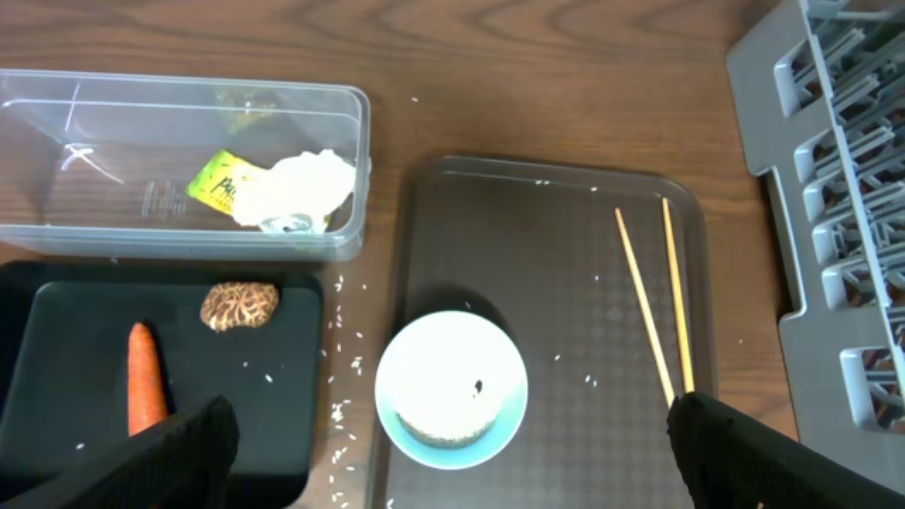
What is the vector from the point where the gripper's fingertips close together to the light-blue cup? Camera axes: x forward, y left, z up. Unit: cm.
28.7, 0.6, -2.5
Compute the position of the carrot relative to the camera in cm. Axis convention: x forward, y left, z up.
36.7, 25.0, -10.4
